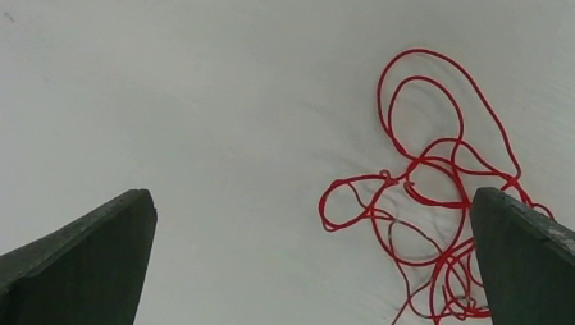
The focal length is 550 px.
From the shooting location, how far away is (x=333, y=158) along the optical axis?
307mm

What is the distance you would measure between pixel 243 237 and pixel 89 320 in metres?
0.225

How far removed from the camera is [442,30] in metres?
0.277

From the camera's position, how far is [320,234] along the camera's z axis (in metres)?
0.315

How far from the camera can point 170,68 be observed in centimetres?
33.9

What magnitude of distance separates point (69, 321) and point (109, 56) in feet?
0.920

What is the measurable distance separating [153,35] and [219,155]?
0.281ft

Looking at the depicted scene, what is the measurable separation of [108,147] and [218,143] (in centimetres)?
8.0

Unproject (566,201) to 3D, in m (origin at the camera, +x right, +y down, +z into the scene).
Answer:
(0.138, 0.019, 0.266)

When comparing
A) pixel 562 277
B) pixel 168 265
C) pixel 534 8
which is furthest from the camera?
pixel 168 265

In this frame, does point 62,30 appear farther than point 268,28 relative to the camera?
Yes

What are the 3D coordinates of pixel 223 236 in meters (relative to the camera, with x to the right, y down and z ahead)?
(-0.038, 0.044, 0.339)

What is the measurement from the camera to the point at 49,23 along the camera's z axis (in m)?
0.370

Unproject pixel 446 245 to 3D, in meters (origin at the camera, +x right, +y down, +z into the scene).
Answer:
(0.084, 0.043, 0.290)

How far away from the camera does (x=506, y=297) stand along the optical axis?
0.121 metres

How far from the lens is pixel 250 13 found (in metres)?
0.315

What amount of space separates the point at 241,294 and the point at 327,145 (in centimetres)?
10.7

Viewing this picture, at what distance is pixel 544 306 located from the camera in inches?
3.95

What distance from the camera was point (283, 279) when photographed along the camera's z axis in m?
0.328

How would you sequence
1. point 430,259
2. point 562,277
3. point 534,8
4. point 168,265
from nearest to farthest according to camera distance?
1. point 562,277
2. point 534,8
3. point 430,259
4. point 168,265

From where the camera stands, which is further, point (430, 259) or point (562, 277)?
point (430, 259)

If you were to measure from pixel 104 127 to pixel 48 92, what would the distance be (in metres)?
0.050

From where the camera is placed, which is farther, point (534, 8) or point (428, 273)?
point (428, 273)
